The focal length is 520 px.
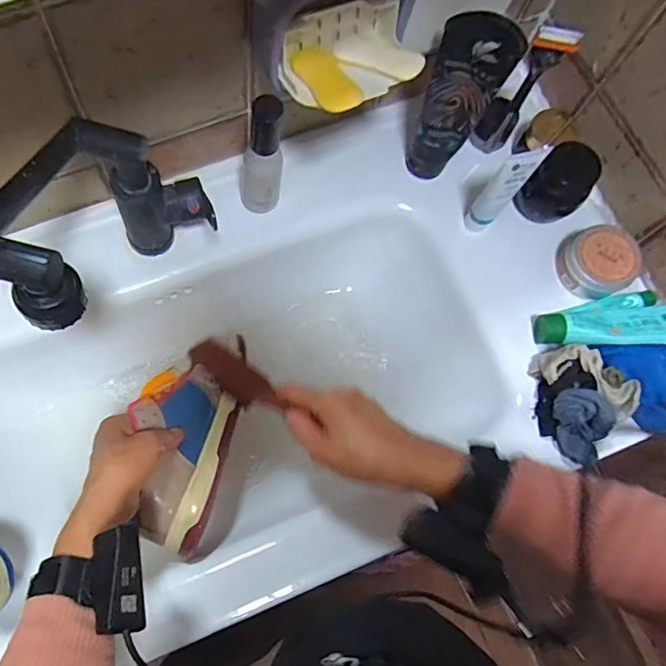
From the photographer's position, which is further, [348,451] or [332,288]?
[332,288]

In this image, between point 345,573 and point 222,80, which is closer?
point 345,573

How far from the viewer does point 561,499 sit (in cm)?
37.0

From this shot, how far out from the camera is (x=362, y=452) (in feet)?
1.405

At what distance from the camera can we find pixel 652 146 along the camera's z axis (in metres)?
0.617

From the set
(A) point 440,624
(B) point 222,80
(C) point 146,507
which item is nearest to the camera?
(A) point 440,624

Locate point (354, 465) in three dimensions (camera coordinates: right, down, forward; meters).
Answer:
(0.016, 0.111, 0.428)

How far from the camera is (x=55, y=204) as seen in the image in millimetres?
544

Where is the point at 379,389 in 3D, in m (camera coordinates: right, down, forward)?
(0.056, 0.078, 0.694)

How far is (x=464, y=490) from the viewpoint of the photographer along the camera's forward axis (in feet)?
1.293

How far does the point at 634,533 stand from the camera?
0.350 meters

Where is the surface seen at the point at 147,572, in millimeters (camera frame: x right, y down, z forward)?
(-183, 237, 469)

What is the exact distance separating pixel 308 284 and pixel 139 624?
0.474 m

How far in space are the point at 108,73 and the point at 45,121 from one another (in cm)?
7.1

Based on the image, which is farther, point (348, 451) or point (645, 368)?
point (645, 368)

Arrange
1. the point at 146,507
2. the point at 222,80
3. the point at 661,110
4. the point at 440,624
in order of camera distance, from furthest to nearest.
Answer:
1. the point at 661,110
2. the point at 222,80
3. the point at 146,507
4. the point at 440,624

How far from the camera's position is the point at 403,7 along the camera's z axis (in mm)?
507

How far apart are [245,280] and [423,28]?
0.333 m

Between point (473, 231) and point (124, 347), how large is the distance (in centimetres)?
45.2

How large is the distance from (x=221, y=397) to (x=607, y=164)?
50.3 cm

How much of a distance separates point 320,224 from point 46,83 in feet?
1.099

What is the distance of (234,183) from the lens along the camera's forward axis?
0.617 metres

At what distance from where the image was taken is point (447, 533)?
0.390 metres
